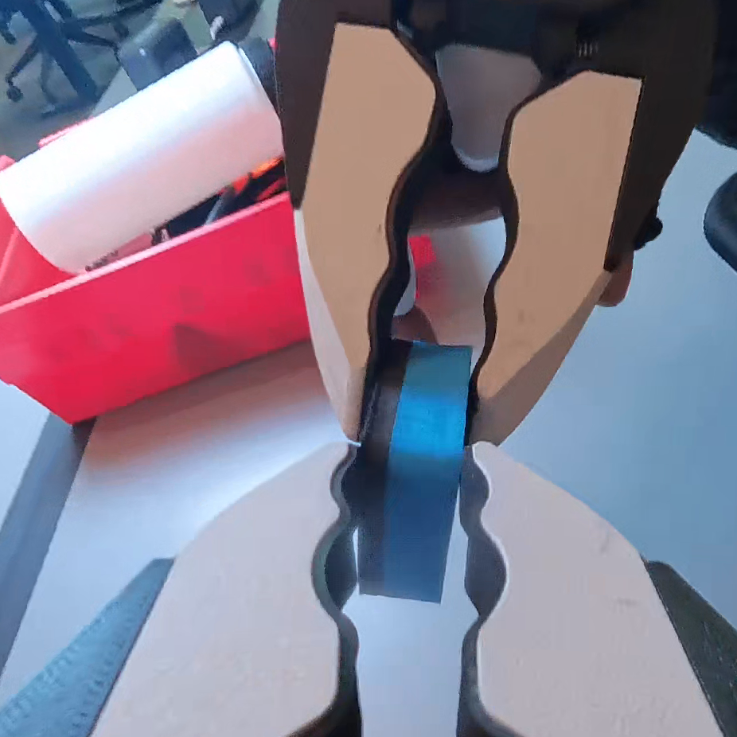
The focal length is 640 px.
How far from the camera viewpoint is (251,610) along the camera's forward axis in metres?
0.082

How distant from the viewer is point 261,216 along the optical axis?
1.220 feet

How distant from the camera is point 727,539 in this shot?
0.259 m

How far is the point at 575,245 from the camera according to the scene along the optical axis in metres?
0.151

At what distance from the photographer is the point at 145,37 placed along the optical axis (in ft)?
2.552

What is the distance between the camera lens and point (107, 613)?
8.2cm

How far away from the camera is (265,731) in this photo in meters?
0.064

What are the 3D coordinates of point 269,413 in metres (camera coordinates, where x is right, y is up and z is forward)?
(-0.062, -0.034, 0.415)

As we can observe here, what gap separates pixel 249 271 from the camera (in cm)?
39.8

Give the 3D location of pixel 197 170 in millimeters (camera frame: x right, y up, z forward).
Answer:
(-113, 125, 481)

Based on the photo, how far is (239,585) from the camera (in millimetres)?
86
